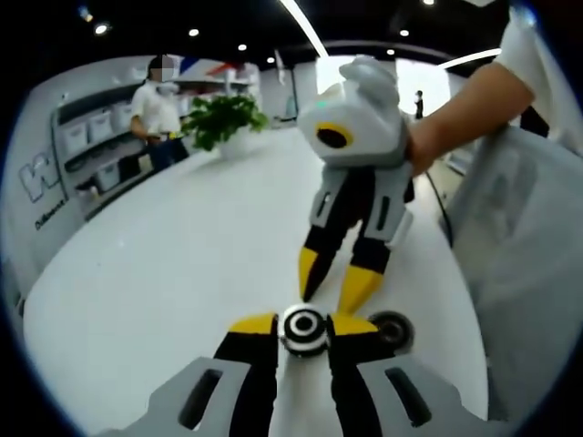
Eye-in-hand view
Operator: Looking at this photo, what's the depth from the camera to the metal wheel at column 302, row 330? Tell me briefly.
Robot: Looks like 0.124 m.
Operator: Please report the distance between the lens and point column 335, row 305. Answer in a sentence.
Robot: I'd estimate 0.160 m.
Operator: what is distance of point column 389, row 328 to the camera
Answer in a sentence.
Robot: It's roughly 0.115 m from the lens.
